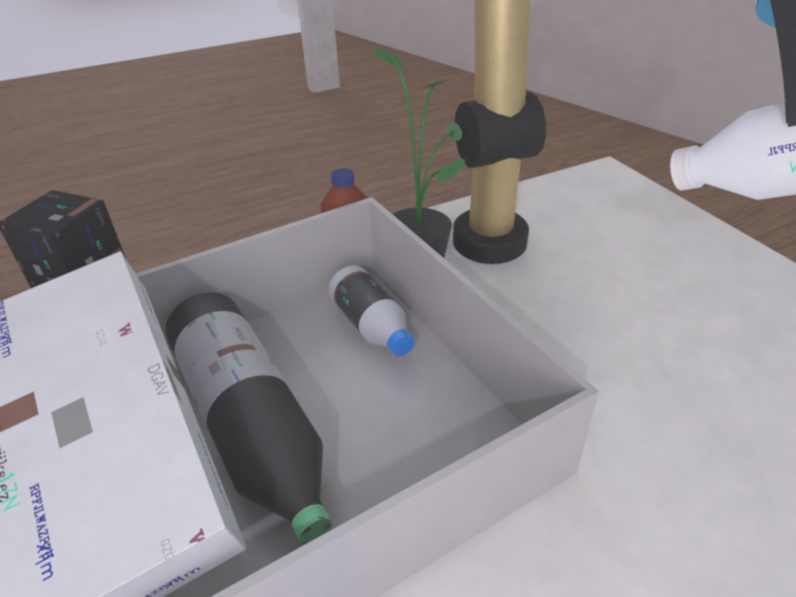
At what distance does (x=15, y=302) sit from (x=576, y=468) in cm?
54.2

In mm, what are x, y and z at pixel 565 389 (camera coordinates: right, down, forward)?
(152, 83, 547)

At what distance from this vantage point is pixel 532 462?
1.719 ft

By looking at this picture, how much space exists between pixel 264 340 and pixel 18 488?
0.35 metres

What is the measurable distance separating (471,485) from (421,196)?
0.40m

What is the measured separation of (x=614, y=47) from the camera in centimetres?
328.5

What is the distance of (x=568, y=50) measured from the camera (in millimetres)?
3498

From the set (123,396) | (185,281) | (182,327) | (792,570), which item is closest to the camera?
(123,396)

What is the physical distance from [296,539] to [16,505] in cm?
22.7

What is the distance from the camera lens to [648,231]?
3.029ft

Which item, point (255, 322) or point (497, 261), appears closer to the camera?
point (255, 322)

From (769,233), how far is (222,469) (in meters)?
2.61

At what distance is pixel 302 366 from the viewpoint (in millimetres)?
713

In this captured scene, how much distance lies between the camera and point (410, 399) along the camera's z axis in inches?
26.34

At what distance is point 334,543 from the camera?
16.60 inches

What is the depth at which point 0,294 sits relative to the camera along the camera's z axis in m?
2.33

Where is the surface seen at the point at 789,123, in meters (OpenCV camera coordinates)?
(0.236, -0.105, 0.361)

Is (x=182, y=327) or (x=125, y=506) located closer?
(x=125, y=506)

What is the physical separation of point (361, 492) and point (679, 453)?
324 mm

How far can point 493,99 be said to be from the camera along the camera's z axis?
0.74m

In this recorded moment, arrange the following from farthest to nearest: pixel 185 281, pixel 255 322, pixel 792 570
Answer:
pixel 255 322
pixel 185 281
pixel 792 570

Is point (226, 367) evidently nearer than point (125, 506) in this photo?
No

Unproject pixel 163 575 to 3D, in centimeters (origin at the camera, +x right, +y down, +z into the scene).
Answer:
(-15.8, 18.6, 40.5)
